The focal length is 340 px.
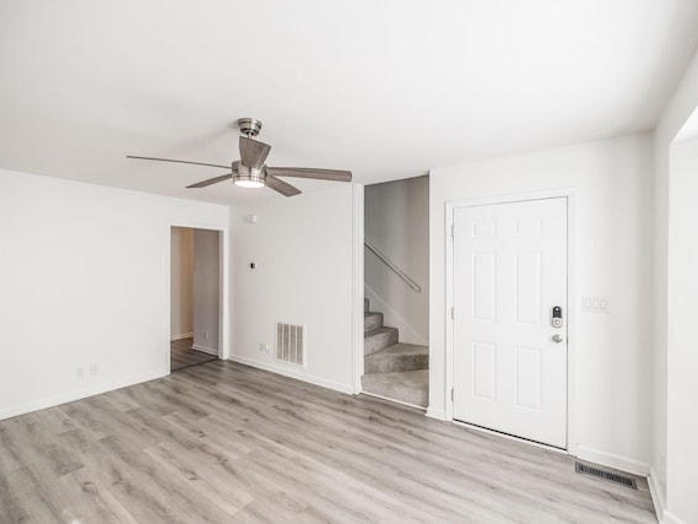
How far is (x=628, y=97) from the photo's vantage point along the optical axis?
184cm

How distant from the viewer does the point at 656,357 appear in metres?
2.22

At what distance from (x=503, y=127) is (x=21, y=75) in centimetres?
266

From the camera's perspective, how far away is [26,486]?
2.27m

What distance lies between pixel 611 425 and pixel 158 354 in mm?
4810

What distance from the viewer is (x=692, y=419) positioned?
179 cm

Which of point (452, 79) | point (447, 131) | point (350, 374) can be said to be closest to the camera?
point (452, 79)

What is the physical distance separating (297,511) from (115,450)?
1.65 meters

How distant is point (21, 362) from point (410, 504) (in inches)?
152

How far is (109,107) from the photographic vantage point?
1967 millimetres

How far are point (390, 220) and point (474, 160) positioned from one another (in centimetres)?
195

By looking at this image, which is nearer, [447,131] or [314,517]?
[314,517]

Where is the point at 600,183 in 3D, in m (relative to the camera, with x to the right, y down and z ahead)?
(1.87, -0.58, 2.49)

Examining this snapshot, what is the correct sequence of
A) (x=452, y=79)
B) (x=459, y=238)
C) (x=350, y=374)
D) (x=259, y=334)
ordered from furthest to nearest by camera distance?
(x=259, y=334) → (x=350, y=374) → (x=459, y=238) → (x=452, y=79)

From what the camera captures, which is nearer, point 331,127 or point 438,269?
point 331,127

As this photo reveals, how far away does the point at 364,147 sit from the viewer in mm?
2664

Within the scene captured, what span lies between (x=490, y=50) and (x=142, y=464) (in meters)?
3.34

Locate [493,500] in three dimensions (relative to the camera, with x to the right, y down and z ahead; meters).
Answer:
(0.90, 1.48, 2.10)

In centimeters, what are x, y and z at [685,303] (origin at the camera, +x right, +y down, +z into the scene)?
(184, 23, 183)

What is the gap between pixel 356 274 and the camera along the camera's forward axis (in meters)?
3.83

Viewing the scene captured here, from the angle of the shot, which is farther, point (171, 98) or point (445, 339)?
point (445, 339)

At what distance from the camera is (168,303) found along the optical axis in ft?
15.0

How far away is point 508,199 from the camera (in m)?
2.85
